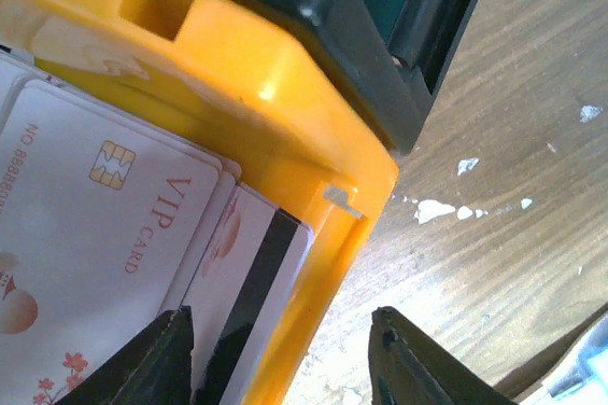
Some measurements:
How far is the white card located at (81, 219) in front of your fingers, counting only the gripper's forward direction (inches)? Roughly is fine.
Close to 1 in.
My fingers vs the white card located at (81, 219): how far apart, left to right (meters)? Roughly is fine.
Estimate: 0.05 m to the left.
